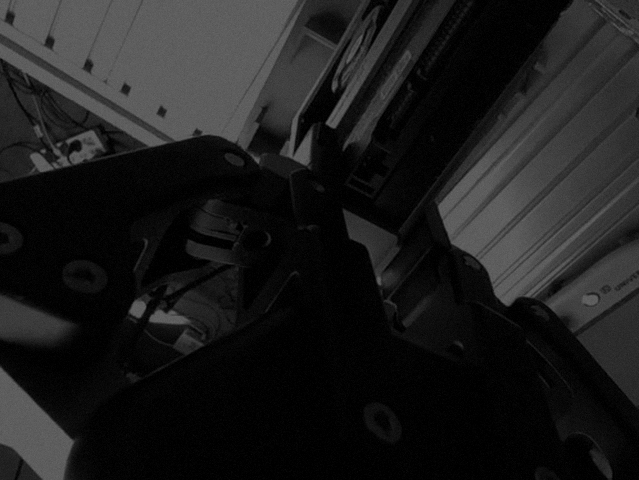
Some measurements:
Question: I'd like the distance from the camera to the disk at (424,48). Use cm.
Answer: 12.0 cm.

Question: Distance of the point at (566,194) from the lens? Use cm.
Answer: 50.3 cm.

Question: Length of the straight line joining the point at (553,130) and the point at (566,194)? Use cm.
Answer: 7.2 cm.

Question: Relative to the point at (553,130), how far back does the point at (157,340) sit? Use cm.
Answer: 132.4 cm.

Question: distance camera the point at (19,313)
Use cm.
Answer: 6.3 cm.

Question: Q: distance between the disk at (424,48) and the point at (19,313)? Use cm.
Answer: 10.1 cm.

